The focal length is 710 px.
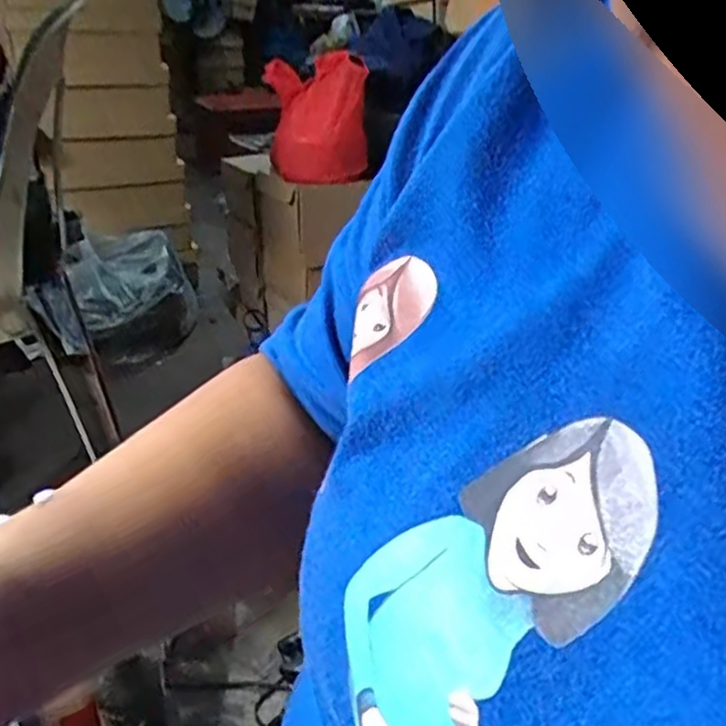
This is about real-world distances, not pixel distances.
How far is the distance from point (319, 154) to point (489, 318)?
945mm

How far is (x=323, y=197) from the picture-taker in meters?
1.10

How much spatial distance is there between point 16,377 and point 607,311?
130.5 centimetres

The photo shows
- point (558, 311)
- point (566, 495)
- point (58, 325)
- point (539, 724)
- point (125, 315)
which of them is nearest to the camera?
point (539, 724)

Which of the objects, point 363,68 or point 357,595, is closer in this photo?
point 357,595

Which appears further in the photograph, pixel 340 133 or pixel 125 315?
pixel 125 315

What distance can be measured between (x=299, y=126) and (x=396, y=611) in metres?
1.02

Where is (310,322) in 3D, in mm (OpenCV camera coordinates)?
(-24, -19, 329)

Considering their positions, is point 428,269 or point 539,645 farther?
point 428,269

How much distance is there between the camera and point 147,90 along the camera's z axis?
1.77 meters

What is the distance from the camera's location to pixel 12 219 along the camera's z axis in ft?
2.89

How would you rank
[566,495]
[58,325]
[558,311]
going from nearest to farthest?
[566,495] < [558,311] < [58,325]

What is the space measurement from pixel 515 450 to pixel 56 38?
91.8 cm

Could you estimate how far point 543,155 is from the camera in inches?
7.78

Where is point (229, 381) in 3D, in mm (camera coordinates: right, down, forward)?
(-66, 9, 352)

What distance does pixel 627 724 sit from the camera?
4.80 inches

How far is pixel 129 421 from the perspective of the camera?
158.4 cm

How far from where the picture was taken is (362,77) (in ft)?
3.46

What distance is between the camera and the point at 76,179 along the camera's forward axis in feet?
5.22

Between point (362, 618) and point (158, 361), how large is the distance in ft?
5.19

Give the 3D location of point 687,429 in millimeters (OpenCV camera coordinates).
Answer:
(61, 13, 135)

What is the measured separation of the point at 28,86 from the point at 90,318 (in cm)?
80.1

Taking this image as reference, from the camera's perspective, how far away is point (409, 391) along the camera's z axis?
0.19 metres
